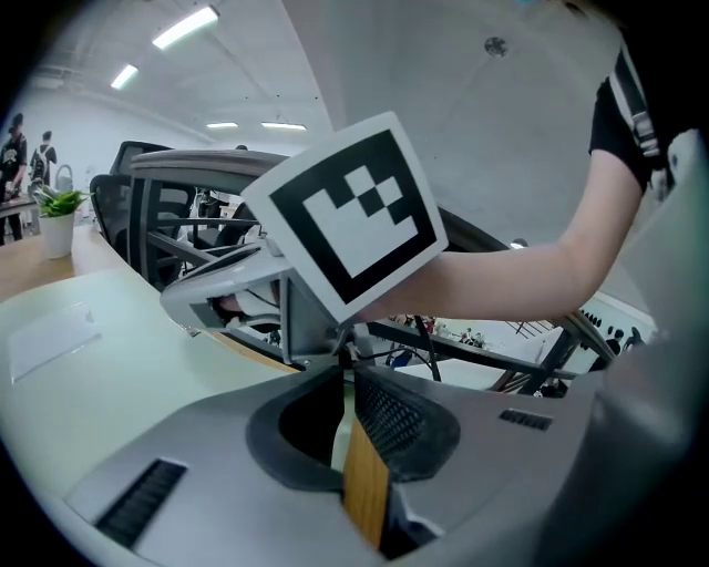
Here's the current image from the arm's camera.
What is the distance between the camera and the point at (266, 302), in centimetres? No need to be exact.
10 centimetres
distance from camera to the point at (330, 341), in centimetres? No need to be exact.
10 centimetres
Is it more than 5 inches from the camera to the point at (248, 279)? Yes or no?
No
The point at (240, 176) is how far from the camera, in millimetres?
237 millimetres
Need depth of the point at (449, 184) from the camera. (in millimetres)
4346 millimetres
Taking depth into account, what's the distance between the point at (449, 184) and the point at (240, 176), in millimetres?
6002 millimetres
